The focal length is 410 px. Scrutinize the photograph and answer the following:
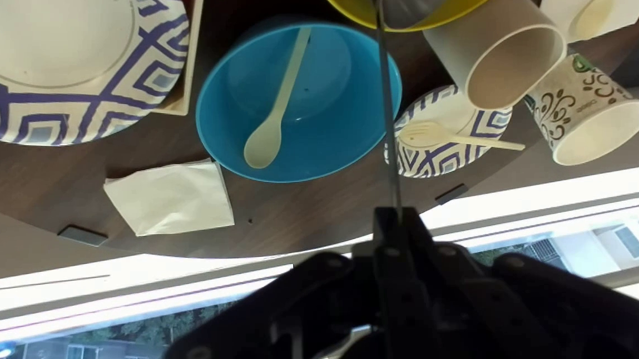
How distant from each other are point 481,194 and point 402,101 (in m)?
0.712

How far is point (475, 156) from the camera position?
51.0 centimetres

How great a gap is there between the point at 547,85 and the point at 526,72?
91 mm

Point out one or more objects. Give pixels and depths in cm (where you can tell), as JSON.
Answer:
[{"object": "metal ladle", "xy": [386, 98]}, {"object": "blue bowl", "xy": [317, 148], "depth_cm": 41.9}, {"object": "fork", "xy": [434, 136], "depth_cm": 50.6}, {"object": "pale spoon", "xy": [272, 120], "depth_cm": 37.6}]

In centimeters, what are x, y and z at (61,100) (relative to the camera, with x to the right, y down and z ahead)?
(-17.9, -5.5, 28.5)

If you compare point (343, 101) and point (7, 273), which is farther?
point (7, 273)

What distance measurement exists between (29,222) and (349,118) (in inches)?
15.11

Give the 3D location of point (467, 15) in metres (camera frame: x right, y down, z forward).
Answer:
(0.111, -0.123, 0.310)

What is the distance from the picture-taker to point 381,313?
0.299ft

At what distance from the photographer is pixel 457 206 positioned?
1093 mm

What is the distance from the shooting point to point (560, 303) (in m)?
0.106

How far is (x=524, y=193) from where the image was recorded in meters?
1.126

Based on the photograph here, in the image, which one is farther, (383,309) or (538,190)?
(538,190)

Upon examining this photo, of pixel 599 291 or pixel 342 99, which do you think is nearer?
pixel 599 291

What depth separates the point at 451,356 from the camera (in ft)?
0.269

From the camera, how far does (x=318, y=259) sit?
0.120 m

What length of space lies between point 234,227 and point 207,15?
316mm

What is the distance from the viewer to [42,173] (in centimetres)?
41.7
